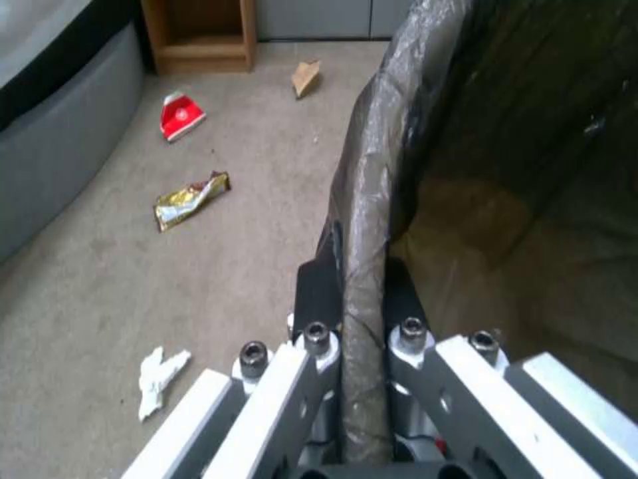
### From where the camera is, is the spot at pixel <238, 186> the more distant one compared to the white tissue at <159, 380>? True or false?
true

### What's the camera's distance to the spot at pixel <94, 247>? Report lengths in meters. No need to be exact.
That's 0.75 m.

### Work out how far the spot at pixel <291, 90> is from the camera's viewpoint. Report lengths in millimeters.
The depth is 1312 mm.

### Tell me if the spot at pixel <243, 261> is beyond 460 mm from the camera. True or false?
true

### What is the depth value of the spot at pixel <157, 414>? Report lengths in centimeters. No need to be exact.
The depth is 52 cm.

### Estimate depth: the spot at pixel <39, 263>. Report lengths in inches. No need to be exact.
I'd estimate 28 in.

